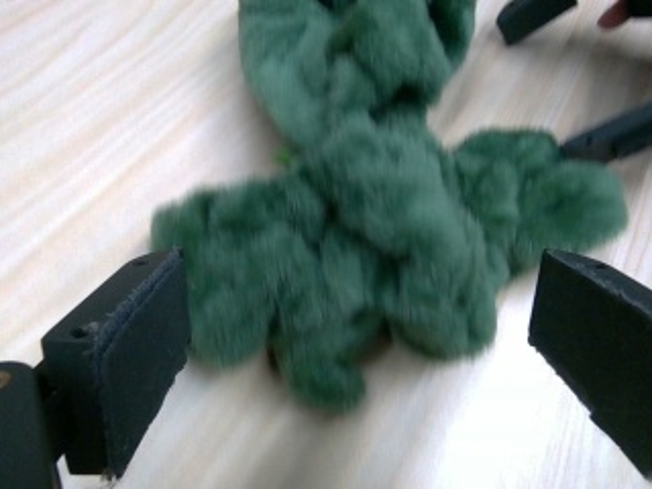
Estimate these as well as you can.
From the lens, the green fleece garment located at 379,253 is about 5.7 inches away.
The range from the camera to the spot at 522,382 is 6.4 inches.
Of the spot at 355,192 and the spot at 622,410, the one with the larger depth is the spot at 355,192.
Looking at the spot at 357,45 and the spot at 68,21, the camera sits closer to the spot at 357,45.
The distance separating the spot at 355,192 and the green fleece garment located at 379,253 is roughly 0.8 inches.
